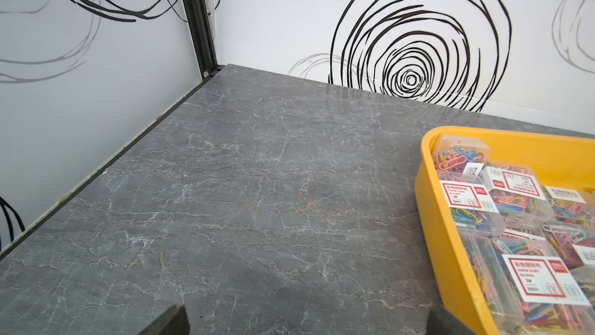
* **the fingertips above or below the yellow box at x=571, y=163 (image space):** below
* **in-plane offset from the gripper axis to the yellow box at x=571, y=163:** right: 31.9cm / down: 3.8cm
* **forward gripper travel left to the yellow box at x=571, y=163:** 21.1cm
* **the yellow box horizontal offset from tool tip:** right: 31.9cm
